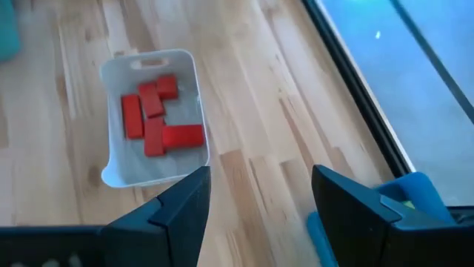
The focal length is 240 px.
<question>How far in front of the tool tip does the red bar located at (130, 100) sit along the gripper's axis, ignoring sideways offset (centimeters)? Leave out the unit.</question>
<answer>29.8</answer>
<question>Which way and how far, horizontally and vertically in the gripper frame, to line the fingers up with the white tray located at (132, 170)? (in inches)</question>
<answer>left: 7.3, down: 5.1</answer>
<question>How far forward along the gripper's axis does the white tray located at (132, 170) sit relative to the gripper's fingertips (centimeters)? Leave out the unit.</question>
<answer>23.9</answer>
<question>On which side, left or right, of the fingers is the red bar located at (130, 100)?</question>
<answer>left</answer>
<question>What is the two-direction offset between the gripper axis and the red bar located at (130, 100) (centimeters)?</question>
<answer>left: 19.6, down: 3.1</answer>
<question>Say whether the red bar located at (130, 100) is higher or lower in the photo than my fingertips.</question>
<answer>higher</answer>
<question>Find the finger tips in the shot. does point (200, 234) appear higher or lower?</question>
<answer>lower</answer>
